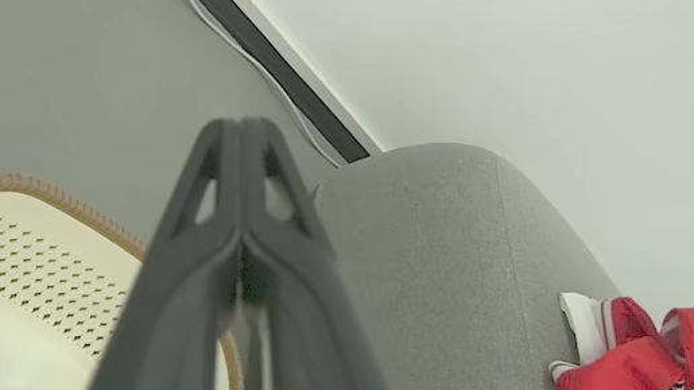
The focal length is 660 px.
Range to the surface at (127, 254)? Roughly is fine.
483 mm
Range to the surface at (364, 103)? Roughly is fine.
1040 mm
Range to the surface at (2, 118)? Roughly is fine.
565 mm
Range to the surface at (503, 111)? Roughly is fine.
1033 mm
